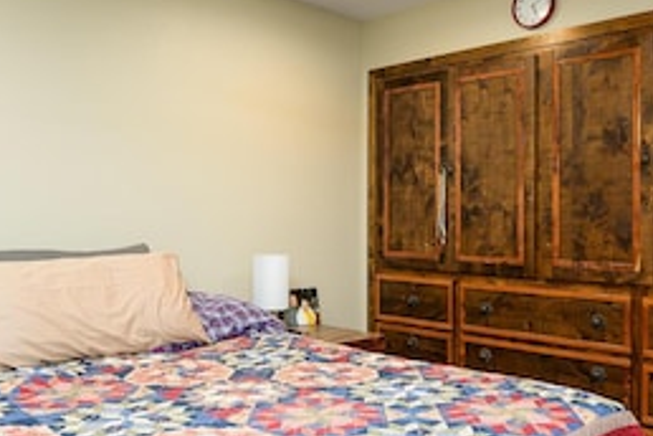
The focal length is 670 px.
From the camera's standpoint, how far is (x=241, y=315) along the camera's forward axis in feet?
9.61

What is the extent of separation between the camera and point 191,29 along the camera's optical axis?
346 centimetres

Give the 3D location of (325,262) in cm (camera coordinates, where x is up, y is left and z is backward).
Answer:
(-28, 0, -411)

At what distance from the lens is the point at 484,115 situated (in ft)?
12.0

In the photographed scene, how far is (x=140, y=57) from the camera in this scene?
129 inches

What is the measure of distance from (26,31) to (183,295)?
130 centimetres

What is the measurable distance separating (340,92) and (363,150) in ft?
1.30

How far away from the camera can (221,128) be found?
3.59m

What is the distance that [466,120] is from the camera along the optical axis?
3747 millimetres

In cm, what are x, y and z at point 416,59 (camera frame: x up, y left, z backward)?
(94, -54, -404)

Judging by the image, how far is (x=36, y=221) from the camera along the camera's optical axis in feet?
9.53

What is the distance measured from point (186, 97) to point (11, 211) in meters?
1.03

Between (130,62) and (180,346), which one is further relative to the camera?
(130,62)

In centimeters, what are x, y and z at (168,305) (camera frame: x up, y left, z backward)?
(-34, 61, -261)

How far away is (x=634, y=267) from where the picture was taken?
3.05 metres

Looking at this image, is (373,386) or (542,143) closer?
(373,386)

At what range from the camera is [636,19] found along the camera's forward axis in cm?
308

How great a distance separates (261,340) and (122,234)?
928 millimetres

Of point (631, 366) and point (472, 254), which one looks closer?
point (631, 366)

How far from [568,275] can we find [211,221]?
1825 mm

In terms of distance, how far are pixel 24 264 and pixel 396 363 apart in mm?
1356

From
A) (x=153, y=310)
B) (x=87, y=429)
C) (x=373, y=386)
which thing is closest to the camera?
(x=87, y=429)

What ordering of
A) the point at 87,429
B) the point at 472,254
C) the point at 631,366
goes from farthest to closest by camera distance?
the point at 472,254
the point at 631,366
the point at 87,429
